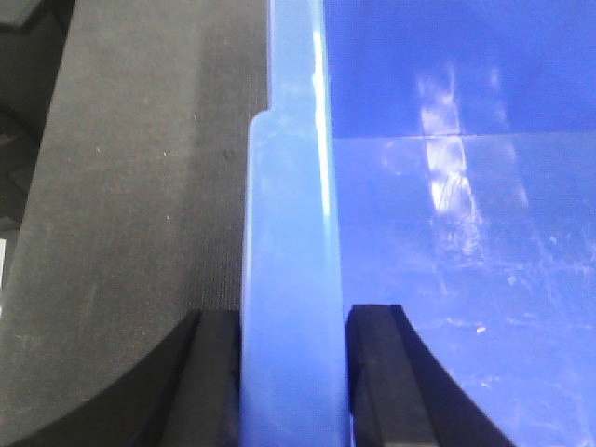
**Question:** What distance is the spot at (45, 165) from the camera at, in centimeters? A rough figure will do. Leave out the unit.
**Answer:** 35

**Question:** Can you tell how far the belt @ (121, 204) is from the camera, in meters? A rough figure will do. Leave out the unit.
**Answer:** 0.34

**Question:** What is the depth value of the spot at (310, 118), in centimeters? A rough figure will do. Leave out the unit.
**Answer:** 12

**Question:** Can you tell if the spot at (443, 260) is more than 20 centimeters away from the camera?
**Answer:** Yes.

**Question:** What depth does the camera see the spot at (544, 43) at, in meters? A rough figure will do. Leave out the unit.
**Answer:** 0.25

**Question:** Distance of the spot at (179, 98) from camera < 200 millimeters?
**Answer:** No.

